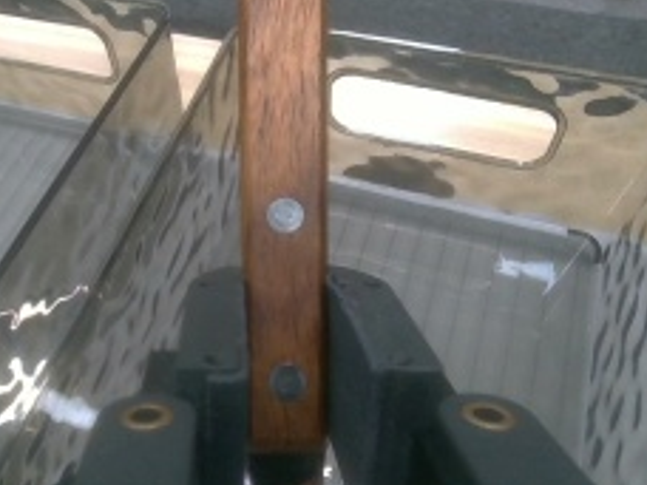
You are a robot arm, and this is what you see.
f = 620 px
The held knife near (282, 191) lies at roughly 88 mm from the camera.
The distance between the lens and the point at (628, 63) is 1391 mm.
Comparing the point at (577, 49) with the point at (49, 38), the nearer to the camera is the point at (49, 38).
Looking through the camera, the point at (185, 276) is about 229 mm away.
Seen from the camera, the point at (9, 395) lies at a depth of 179 mm.
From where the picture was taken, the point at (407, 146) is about 259 mm away.
